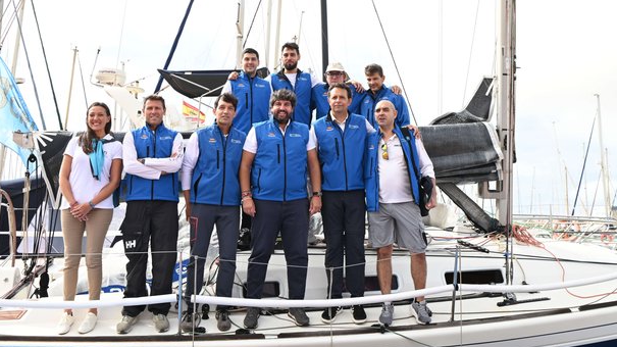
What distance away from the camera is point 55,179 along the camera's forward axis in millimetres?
6489

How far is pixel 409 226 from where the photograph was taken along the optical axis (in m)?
5.09

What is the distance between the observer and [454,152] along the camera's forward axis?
660 centimetres

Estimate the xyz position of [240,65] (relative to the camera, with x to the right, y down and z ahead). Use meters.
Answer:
(-1.23, -1.94, 10.04)

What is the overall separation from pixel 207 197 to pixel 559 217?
25.4ft

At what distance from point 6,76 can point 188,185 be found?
329cm

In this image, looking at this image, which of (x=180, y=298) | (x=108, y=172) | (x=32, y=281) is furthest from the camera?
(x=32, y=281)

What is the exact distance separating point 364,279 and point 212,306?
4.64ft

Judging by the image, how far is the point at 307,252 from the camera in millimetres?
5298

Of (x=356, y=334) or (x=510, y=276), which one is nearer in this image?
(x=356, y=334)

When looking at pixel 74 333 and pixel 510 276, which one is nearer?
pixel 74 333

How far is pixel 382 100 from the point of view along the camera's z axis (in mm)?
5347

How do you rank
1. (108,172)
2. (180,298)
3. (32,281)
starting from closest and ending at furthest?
(180,298) → (108,172) → (32,281)

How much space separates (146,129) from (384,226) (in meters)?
2.31

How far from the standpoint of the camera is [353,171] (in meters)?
5.06

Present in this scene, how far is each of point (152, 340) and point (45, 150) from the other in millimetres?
3155

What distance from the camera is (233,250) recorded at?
4.94m

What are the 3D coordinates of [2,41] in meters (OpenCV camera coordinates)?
(-3.62, -1.57, 6.66)

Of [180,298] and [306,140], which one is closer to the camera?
[180,298]

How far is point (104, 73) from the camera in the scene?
1021 centimetres

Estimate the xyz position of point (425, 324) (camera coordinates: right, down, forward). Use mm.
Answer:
(951, 1211, 4644)

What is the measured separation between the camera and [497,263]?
19.5ft

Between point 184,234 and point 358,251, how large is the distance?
2.35m
